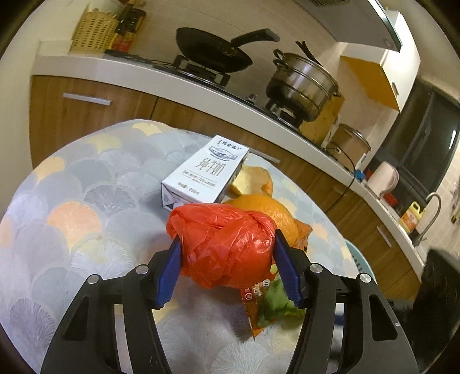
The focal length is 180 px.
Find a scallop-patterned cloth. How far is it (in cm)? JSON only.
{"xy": [86, 201], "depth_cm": 13.0}
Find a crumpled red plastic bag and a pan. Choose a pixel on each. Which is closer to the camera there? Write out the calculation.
Crumpled red plastic bag: at (218, 230), depth ≈ 10.4 cm
Pan: at (213, 49), depth ≈ 40.6 cm
Compare the depths: 10.4 < 40.6
Answer: crumpled red plastic bag
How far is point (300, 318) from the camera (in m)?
0.148
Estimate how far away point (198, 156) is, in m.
0.207
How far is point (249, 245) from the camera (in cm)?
9.9
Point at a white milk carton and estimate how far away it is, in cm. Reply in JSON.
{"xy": [207, 175], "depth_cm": 18.5}
